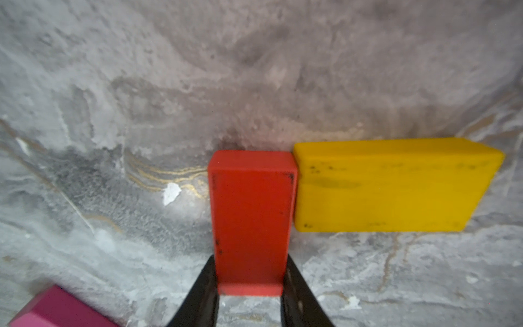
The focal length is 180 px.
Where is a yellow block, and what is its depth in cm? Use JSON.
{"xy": [395, 185], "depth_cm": 5.8}
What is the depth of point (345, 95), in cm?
6.1
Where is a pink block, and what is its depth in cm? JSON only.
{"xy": [53, 309], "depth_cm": 10.7}
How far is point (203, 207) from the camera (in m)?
0.083
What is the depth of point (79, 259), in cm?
10.2
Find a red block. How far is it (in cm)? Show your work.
Pixel: (258, 218)
Edge pixels: (212, 222), (291, 223)
Size in pixels = √((291 − 212)² + (223 − 222)²) = 79 px
Physical size ≈ 2.8 cm
Depth = focal length × physical size ÷ size in pixels = 180 × 2.8 ÷ 79 = 6.4 cm
